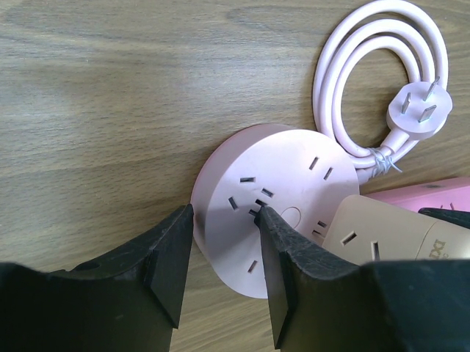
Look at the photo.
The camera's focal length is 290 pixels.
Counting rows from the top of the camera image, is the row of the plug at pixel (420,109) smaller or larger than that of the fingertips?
smaller
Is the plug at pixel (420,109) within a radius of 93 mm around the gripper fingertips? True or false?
false
